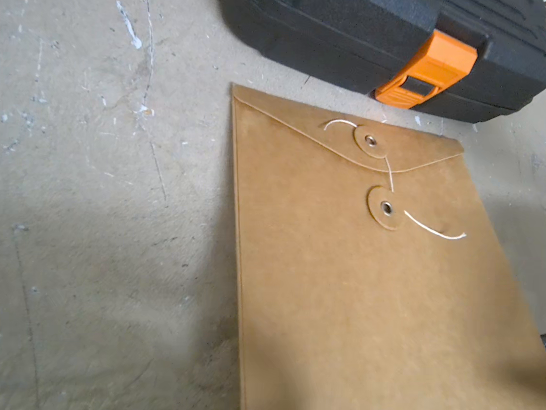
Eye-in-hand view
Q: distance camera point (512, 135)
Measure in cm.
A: 28.3
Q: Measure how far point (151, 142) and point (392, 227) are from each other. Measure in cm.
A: 12.7
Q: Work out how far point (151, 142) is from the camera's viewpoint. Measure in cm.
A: 14.4
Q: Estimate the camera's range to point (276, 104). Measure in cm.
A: 17.5
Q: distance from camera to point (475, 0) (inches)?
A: 7.0
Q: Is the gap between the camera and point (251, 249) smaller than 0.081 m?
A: no
